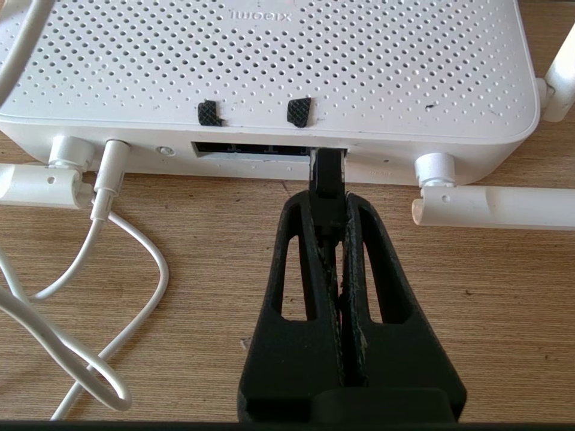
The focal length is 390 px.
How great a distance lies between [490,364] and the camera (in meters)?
0.14

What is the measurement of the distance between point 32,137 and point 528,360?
19.7cm

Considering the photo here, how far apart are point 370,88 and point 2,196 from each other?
0.436 ft

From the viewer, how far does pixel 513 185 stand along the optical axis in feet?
0.53

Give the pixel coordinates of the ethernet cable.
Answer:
(326,170)

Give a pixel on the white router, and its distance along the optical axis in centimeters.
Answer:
(257, 66), 14.1 centimeters

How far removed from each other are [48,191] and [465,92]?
0.484ft

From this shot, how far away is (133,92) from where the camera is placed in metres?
0.14

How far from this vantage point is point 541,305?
0.14 meters

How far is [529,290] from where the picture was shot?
0.14m

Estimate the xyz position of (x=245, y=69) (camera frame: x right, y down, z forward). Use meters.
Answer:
(-0.015, -0.052, 0.138)

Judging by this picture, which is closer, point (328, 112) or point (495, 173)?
point (328, 112)

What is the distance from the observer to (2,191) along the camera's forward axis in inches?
5.30

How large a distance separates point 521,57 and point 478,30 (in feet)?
0.06

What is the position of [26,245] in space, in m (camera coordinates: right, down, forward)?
(-0.103, 0.012, 0.154)

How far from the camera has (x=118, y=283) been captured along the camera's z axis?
14.8 cm

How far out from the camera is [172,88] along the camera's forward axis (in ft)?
0.45
